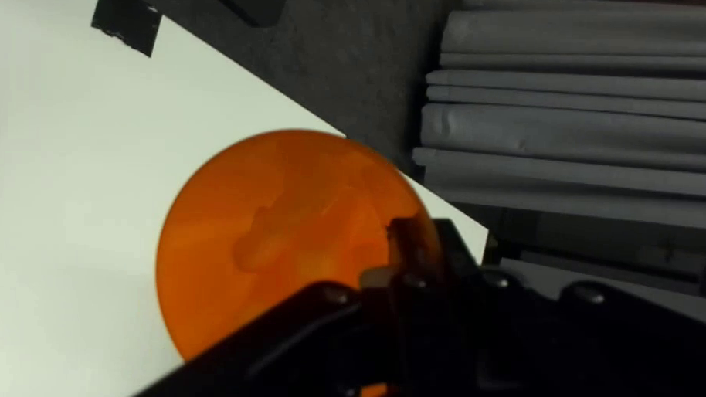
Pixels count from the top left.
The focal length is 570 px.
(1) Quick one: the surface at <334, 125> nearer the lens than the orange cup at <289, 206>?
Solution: No.
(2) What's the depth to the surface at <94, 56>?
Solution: Approximately 35.5 centimetres.
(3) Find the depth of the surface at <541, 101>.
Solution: Approximately 224.0 centimetres.
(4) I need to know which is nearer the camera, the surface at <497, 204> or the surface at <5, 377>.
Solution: The surface at <5, 377>.
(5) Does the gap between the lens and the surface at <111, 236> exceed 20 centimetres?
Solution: Yes.
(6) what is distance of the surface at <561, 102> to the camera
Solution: Approximately 220.9 centimetres.
